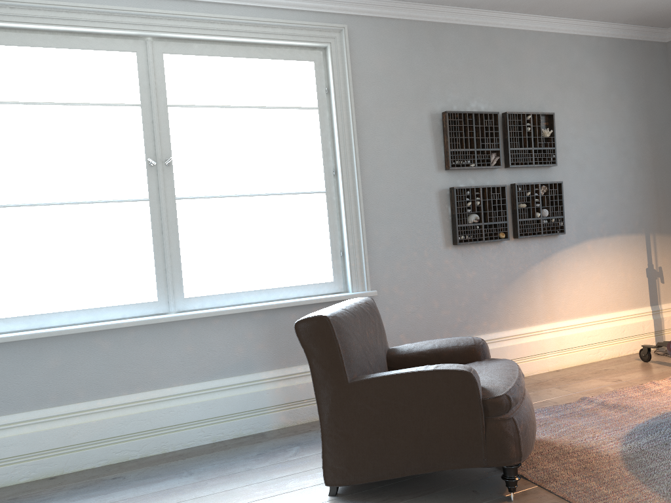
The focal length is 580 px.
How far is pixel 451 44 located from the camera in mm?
4258

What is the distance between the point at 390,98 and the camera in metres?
4.04

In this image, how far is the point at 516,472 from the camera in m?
2.33

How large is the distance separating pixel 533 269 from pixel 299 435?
7.36 feet

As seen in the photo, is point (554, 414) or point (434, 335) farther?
point (434, 335)

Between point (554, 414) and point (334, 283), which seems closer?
point (554, 414)

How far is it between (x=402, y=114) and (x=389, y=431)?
7.84ft

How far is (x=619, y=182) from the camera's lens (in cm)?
487

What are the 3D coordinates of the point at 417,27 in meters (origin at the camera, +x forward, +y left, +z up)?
(4.15, -0.58, 1.57)

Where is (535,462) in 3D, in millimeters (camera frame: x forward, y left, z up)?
(2640, -906, -977)

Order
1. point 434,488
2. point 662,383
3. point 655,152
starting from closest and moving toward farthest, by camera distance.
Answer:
point 434,488 < point 662,383 < point 655,152

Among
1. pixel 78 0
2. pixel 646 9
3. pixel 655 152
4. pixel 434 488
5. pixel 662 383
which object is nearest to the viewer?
pixel 434 488

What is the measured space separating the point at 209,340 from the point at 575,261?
294 centimetres

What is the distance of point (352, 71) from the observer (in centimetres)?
393

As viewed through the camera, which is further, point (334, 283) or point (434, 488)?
point (334, 283)

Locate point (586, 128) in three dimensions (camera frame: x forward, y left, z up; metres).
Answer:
(4.74, -2.05, 0.97)

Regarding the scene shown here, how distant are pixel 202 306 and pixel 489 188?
222 cm

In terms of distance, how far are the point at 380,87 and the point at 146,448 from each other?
2.73 m

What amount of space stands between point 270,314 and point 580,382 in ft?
7.26

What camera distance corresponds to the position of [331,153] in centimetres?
388

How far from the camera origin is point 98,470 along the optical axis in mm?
3112

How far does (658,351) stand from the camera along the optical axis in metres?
4.75

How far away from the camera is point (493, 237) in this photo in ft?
14.0
